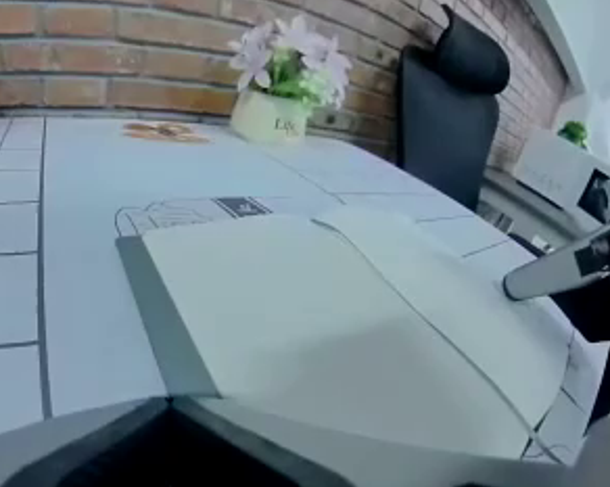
[request] quick q: pixel x=51, y=396 under 15 cm from the cam?
1. Yes 2. No
[reply] 1
[request] Verify: pixel x=170, y=141 has smaller depth from the camera than pixel x=243, y=339.
1. No 2. Yes
[reply] 1
[request] What's the camera depth reading for pixel x=291, y=276?
1. 19.5 cm 2. 13.2 cm
[reply] 1
